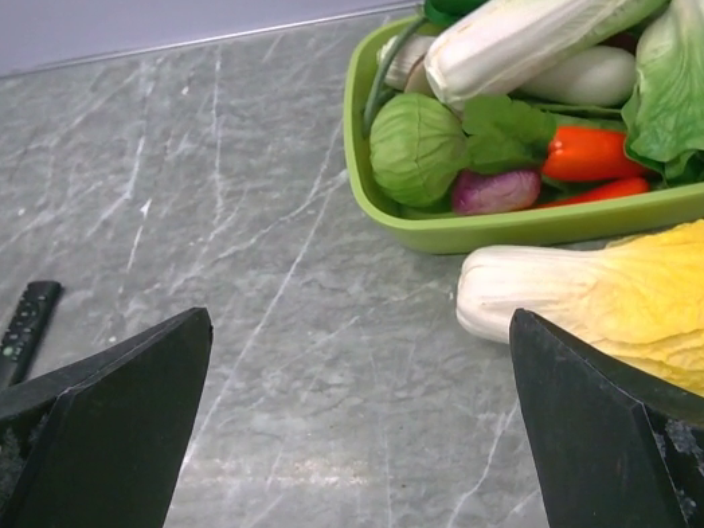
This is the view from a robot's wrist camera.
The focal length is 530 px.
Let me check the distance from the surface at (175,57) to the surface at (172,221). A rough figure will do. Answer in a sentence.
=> It's about 12 inches.
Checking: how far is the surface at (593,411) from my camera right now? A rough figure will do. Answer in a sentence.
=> It's about 4 inches away.
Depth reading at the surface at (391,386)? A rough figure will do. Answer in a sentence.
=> The surface at (391,386) sits about 17 inches away.
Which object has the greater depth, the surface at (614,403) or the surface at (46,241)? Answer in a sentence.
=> It's the surface at (46,241).
